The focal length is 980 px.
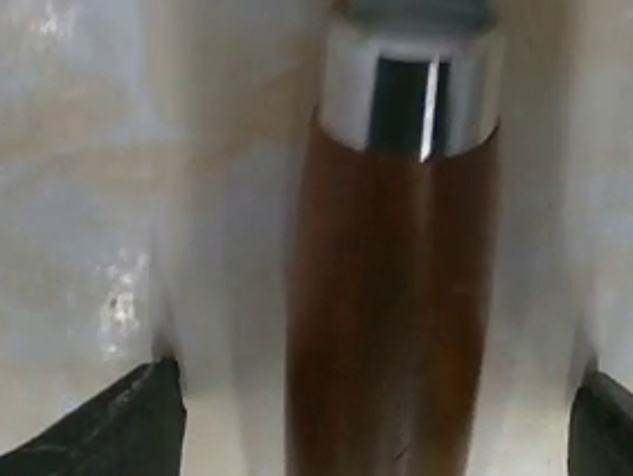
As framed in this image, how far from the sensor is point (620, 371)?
14.3 centimetres

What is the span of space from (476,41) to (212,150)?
0.040 metres

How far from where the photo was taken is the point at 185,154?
4.89 inches

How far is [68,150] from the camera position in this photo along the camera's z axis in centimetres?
12.5

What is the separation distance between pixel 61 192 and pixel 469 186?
0.056m

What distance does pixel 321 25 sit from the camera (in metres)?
0.111

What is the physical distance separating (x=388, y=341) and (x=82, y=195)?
1.83 inches

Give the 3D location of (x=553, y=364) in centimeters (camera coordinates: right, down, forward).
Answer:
(3.5, 1.9, 14.3)

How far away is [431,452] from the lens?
0.122m

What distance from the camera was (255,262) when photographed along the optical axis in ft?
0.443

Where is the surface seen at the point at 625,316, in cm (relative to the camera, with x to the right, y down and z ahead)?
(4.4, 1.1, 13.6)

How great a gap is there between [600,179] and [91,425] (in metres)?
0.069

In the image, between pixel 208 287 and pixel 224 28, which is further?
pixel 208 287

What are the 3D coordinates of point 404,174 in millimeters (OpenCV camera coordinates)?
(9, -6, 101)

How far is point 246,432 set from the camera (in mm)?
159

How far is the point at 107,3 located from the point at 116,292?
45 millimetres

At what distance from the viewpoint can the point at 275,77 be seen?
4.58 inches

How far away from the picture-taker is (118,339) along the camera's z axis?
0.483 ft

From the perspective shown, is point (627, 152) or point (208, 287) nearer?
point (627, 152)

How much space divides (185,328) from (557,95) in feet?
0.210
